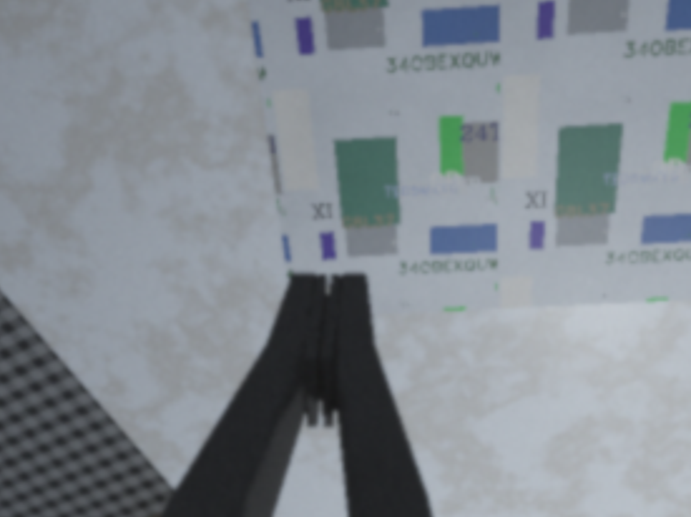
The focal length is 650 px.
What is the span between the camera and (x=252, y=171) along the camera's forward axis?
0.31 metres

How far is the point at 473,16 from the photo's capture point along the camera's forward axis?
26.9 cm

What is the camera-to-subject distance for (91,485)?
5.703 feet

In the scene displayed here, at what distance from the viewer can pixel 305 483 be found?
411 millimetres

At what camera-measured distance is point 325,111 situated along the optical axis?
0.29m
